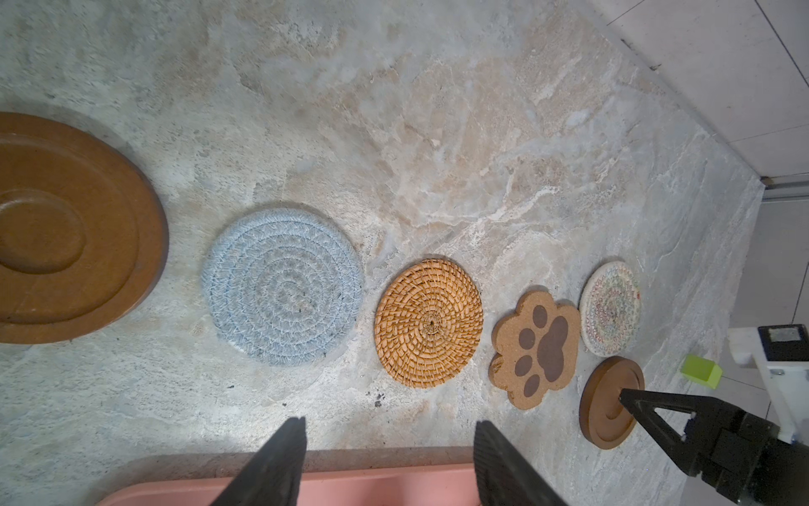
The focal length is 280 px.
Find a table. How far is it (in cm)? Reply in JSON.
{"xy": [394, 131], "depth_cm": 22.0}
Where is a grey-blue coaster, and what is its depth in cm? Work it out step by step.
Position in the image: (282, 285)
Edge pixels: (206, 259), (357, 311)
Span in pixels = √((357 - 206)² + (311 - 259)²) = 160 px
Actual span ≈ 10.5 cm
Depth = focal length × actual span / span in pixels = 280 × 10.5 / 160 = 18.4 cm
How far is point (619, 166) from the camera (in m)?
0.320
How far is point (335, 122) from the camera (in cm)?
20.3
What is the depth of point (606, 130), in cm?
30.7
